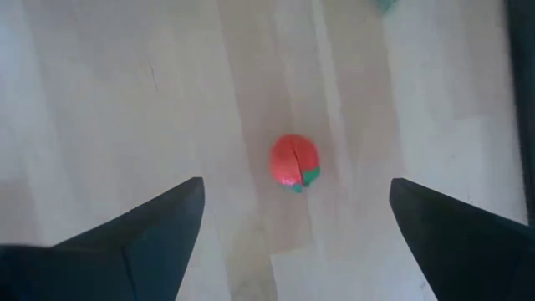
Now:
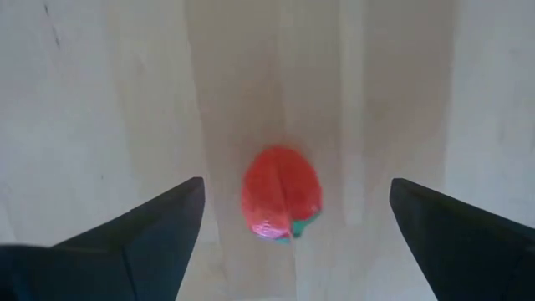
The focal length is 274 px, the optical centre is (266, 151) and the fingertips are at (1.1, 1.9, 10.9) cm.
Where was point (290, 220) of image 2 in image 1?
[301, 173]
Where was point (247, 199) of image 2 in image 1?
[273, 162]
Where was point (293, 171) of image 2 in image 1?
[300, 144]
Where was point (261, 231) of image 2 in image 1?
[284, 180]
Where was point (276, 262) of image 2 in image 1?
[297, 216]
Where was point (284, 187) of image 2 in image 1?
[295, 152]
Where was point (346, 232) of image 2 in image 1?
[343, 193]
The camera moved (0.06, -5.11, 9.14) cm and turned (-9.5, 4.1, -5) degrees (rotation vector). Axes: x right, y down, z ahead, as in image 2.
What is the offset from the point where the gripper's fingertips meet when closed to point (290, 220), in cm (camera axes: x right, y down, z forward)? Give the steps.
Same point in image 1: (301, 173)
Lens distortion: small
Corrected for the turn = (301, 173) rotated by (9.5, -4.1, 5) degrees = (281, 130)
Shift in y = 130 − 220 = -90 px
Pixels from centre = 130 − 151 = -21 px
Depth = (focal length × move down − pixels from centre × move ahead) ÷ shift = (274 × (-5.11) − (-21) × 9.14) ÷ (-90) = (-1400.14 − (-191.94)) ÷ (-90) = -1208.2 ÷ (-90) = 13.4 cm
Right of the camera = (x − centre x) × depth ÷ focal length = (290 − 266) × 13.4 ÷ 274 = 1.2 cm
Down from the camera = (y − centre y) × depth ÷ focal length = (220 − 151) × 13.4 ÷ 274 = 3.4 cm
From the fingertips = (right, down, depth) − fingertips = (1.2, 3.4, 13.4) − (1.1, 1.9, 10.9) = (0.1, 1.5, 2.5) cm
Would closing now pinch that exact spot? no
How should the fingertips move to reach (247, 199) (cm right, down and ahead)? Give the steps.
Same point in image 1: (273, 162)
Lens distortion: small
Corrected for the turn = (273, 162) rotated by (9.5, -4.1, 5) degrees = (254, 116)
Shift in y = 116 − 199 = -83 px
Pixels from centre = 116 − 151 = -35 px
Depth = (focal length × move down − pixels from centre × move ahead) ÷ shift = (274 × (-5.11) − (-35) × 9.14) ÷ (-83) = (-1400.14 − (-319.9)) ÷ (-83) = -1080.24 ÷ (-83) = 13.0 cm
Right of the camera = (x − centre x) × depth ÷ focal length = (247 − 266) × 13.0 ÷ 274 = -0.9 cm
Down from the camera = (y − centre y) × depth ÷ focal length = (199 − 151) × 13.0 ÷ 274 = 2.3 cm
From the fingertips = (right, down, depth) − fingertips = (-0.9, 2.3, 13.0) − (1.1, 1.9, 10.9) = (-2.0, 0.4, 2.1) cm
Would closing now pinch that exact spot? no
